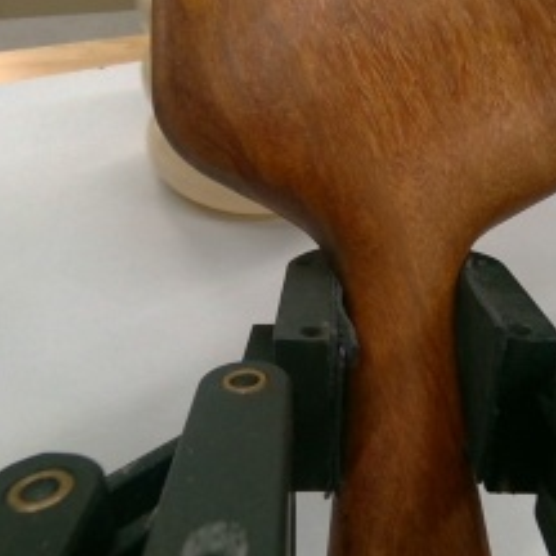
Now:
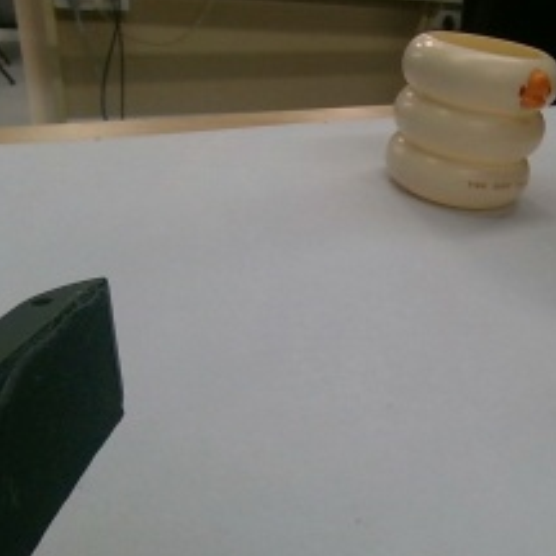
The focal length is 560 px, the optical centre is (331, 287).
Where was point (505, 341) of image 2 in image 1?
hidden
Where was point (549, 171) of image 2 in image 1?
hidden
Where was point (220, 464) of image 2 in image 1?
out of view
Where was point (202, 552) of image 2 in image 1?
out of view
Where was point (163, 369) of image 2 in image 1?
out of view
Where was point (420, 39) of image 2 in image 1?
out of view
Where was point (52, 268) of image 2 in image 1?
out of view
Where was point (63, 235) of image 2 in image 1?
out of view
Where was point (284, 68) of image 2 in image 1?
out of view
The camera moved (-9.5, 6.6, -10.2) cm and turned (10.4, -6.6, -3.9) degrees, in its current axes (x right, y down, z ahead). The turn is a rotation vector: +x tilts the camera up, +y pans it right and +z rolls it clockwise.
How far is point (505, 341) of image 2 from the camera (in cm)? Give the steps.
Same point in image 1: hidden, so can't triangulate
Depth by eye ~ 25.5 cm
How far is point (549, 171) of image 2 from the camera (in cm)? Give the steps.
Same point in image 1: hidden, so can't triangulate
Depth by eye ~ 47.1 cm
